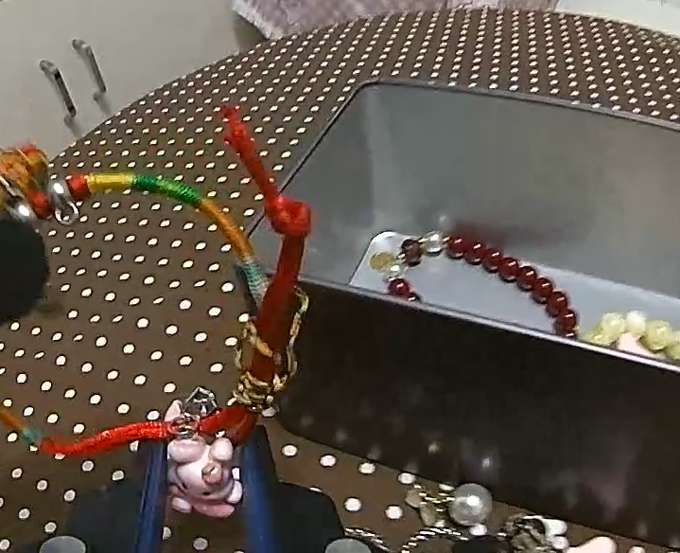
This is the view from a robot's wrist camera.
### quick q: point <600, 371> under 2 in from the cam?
No.

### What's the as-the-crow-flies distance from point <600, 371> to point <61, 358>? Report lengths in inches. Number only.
7.1

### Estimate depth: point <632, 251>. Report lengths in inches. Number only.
7.4

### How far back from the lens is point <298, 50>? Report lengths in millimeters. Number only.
377

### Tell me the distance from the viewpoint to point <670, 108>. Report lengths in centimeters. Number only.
28.8

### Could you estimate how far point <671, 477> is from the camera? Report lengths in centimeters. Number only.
11.4

